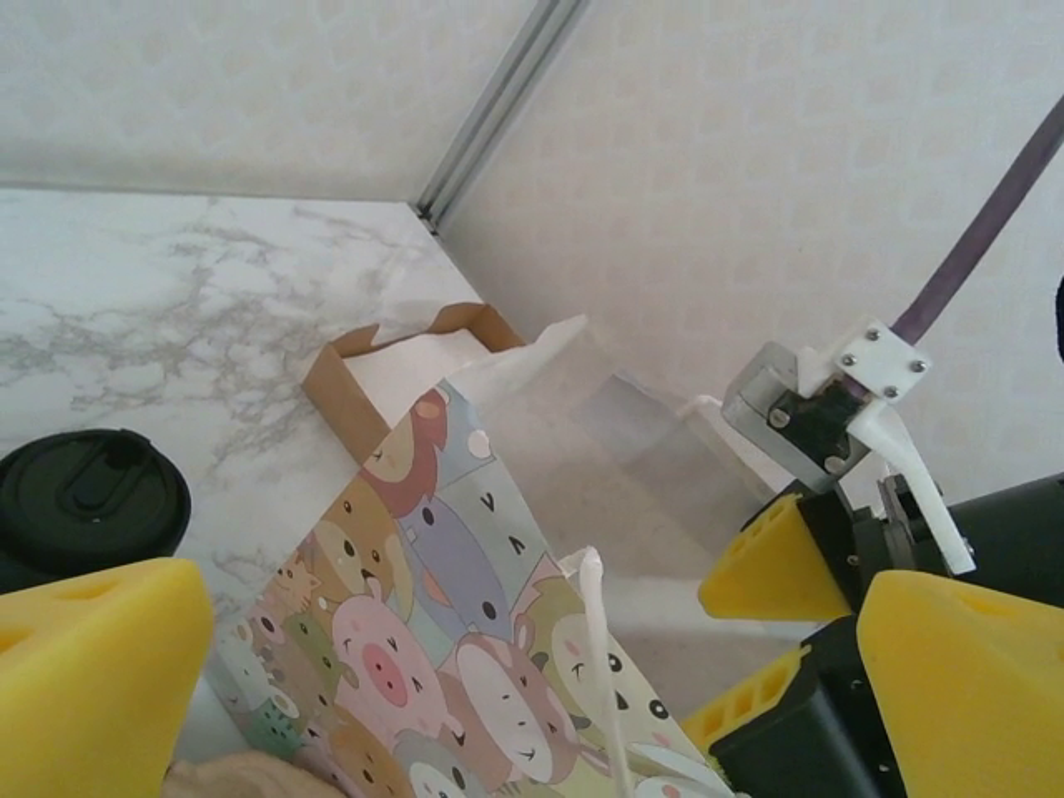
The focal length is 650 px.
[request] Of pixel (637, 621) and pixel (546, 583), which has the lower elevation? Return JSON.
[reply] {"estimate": "pixel (637, 621)"}
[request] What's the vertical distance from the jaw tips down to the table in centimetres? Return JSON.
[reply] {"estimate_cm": 33}
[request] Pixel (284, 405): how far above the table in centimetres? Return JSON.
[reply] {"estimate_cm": 0}
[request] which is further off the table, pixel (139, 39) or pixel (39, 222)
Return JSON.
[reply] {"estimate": "pixel (139, 39)"}
